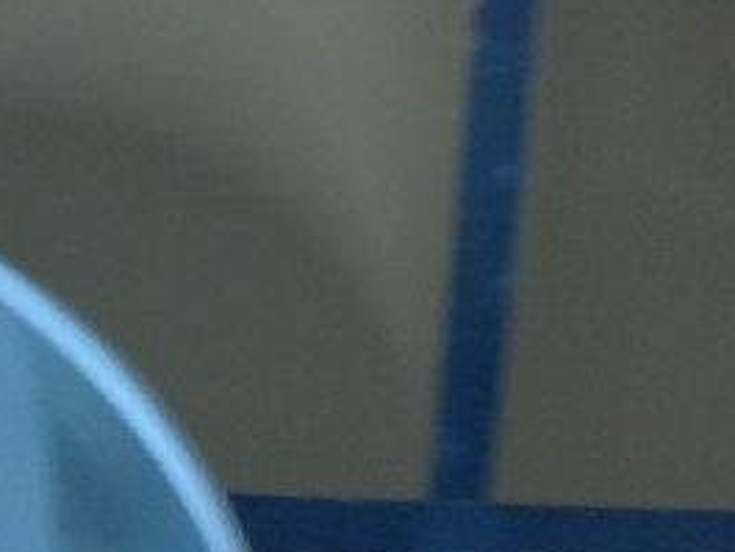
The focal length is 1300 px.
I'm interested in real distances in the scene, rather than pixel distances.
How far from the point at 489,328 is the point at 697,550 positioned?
50 millimetres

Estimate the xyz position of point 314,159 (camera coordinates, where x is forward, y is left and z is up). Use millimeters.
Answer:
(207, 8, 19)

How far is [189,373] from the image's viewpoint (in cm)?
21.0

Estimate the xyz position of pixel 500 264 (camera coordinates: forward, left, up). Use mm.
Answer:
(212, -21, 2)

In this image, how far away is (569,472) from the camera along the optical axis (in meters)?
0.22

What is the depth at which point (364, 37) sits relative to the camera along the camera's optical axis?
0.20 metres

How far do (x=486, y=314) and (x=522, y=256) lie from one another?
0.01 meters

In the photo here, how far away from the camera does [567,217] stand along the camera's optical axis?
8.33 inches

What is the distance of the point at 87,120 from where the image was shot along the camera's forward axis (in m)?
0.20

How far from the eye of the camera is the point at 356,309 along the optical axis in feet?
0.69

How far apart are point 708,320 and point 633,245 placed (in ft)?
0.06

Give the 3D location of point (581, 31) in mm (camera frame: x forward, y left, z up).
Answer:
(208, -33, 38)

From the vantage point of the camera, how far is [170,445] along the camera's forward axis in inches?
6.67

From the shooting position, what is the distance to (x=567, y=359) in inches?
8.46

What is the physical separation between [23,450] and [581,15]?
0.11 meters

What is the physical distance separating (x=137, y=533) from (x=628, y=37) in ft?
0.35

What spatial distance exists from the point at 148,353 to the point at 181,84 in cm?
4.4

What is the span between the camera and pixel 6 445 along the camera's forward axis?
0.623 feet
